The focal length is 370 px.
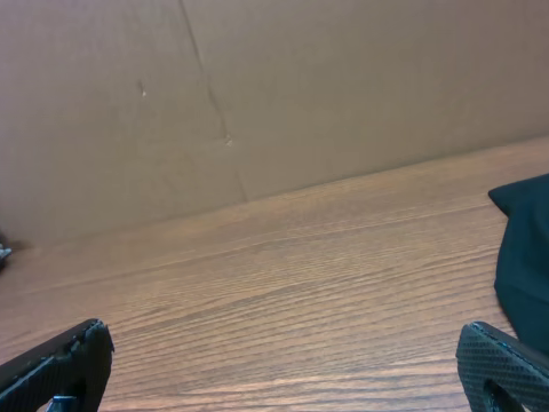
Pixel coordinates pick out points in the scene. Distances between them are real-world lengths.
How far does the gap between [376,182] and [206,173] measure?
0.28 meters

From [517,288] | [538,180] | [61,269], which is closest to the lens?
[517,288]

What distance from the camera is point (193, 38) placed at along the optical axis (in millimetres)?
526

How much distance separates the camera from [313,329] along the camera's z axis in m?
0.35

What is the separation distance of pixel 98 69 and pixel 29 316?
0.36 m

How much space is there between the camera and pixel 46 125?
0.60 m

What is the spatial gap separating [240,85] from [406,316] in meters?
0.40

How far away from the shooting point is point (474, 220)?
1.397ft

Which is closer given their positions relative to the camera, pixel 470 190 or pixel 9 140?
pixel 470 190

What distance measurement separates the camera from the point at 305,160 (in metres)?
0.61

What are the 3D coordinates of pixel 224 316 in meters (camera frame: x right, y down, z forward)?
(-0.053, 0.118, 0.398)

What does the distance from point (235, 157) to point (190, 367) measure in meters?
0.35

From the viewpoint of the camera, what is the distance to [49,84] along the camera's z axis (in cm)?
56.6

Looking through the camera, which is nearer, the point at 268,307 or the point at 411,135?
the point at 268,307

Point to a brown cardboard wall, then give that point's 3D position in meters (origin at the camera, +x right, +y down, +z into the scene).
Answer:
(264, 92), at (-0.014, -0.172, 0.560)

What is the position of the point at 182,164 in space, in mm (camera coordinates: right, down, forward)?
(-153, -70, 623)

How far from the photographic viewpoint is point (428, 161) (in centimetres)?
60.0

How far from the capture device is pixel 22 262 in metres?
0.68
